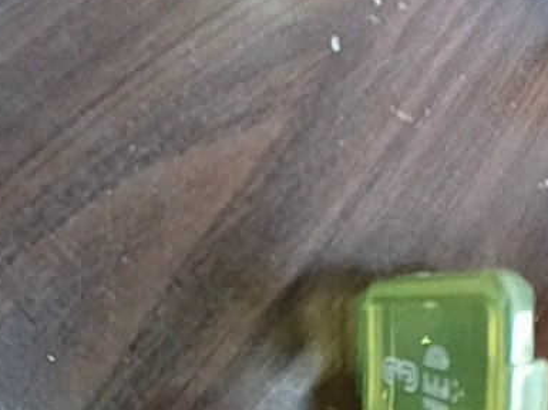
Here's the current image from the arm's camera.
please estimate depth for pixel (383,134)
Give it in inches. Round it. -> Pixel (383,134) appears at a camera distance of 5 inches.
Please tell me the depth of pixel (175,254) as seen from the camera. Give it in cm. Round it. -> Pixel (175,254) lies at roughly 10 centimeters from the camera.
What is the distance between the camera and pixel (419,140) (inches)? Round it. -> In this image, the depth of pixel (419,140) is roughly 5 inches.
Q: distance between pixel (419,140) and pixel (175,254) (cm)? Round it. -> The actual distance between pixel (419,140) and pixel (175,254) is close to 7 centimeters.
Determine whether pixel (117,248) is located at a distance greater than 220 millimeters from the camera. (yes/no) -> No.
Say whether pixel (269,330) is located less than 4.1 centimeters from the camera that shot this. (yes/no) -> No.
